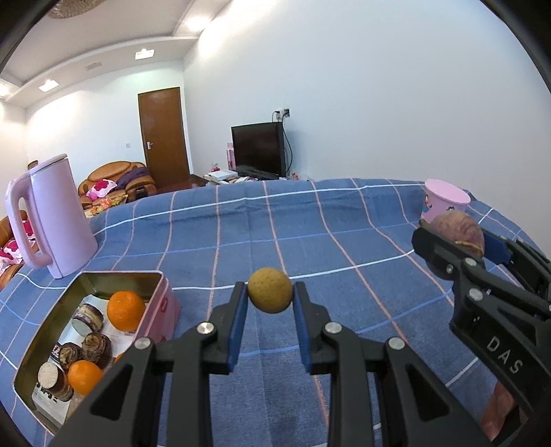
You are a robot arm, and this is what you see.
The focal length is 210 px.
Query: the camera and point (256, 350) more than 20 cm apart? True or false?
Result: False.
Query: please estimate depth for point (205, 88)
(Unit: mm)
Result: 2492 mm.
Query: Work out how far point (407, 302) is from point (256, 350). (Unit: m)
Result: 0.164 m.
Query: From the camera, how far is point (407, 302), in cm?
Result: 18.4 cm.
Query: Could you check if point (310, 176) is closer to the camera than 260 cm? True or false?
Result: True.
